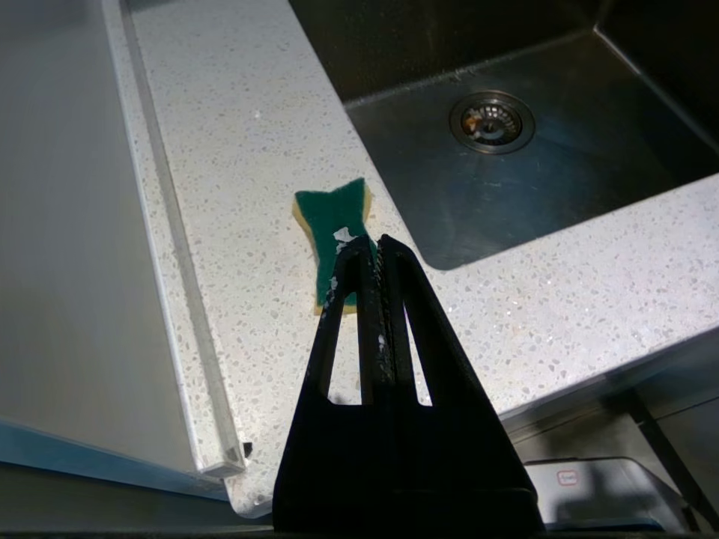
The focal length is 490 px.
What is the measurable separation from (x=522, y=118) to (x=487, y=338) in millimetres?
486

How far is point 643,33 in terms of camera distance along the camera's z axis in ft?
2.334

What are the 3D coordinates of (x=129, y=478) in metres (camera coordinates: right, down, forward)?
(-0.091, 0.083, 0.187)

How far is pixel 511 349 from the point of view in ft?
0.990

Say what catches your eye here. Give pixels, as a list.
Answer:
- grey wall panel [2, 224]

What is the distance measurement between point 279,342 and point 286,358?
11mm

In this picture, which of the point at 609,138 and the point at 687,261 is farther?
the point at 609,138

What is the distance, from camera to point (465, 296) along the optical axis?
12.54 inches

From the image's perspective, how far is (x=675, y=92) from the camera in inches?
26.94

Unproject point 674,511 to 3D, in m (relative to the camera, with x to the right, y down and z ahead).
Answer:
(0.517, 0.400, 0.816)

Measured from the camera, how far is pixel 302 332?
310 mm

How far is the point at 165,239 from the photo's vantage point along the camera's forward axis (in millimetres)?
297

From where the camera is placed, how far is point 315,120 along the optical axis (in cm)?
38.6

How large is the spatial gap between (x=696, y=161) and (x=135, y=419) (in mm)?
720

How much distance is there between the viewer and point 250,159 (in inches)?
14.57

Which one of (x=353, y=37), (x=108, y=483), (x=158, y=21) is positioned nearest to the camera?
(x=108, y=483)

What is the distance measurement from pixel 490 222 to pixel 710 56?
0.350 meters

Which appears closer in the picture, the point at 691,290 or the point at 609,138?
the point at 691,290
